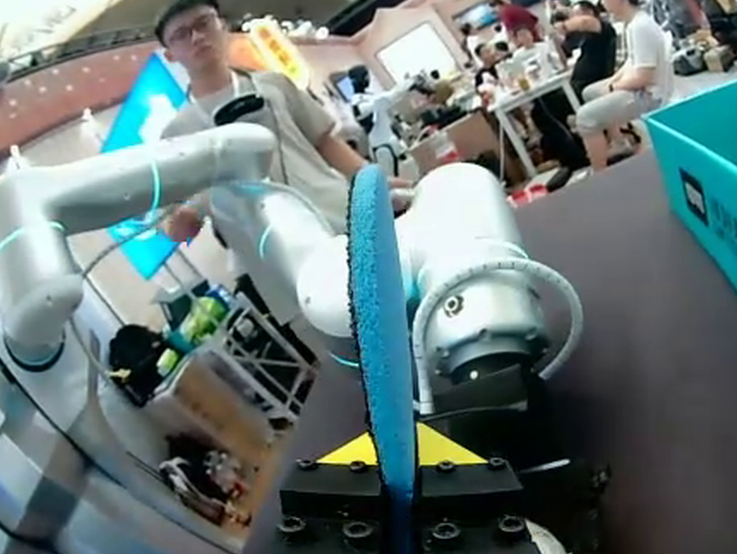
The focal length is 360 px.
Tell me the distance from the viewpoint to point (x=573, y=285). 404 millimetres
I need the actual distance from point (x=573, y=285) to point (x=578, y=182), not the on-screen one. 313 millimetres
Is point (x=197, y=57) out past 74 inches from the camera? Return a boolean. False
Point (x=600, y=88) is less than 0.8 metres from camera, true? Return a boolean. False
